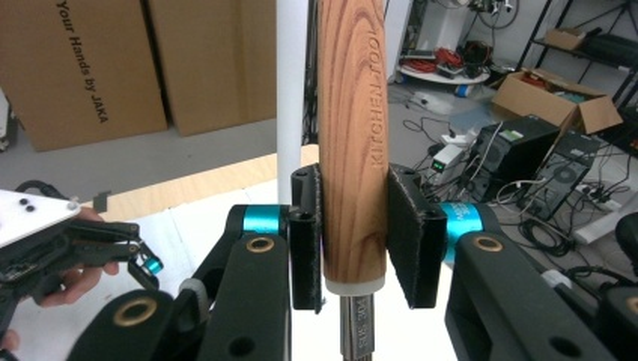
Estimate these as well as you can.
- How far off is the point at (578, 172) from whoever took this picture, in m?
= 1.39
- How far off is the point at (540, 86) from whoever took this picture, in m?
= 2.32
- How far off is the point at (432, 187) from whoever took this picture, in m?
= 1.67
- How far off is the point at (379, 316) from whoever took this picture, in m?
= 0.42
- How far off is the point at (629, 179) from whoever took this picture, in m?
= 1.94
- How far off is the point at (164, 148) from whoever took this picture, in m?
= 1.75
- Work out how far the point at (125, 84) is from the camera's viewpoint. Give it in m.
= 1.64
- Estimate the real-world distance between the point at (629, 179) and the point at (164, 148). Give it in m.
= 2.69
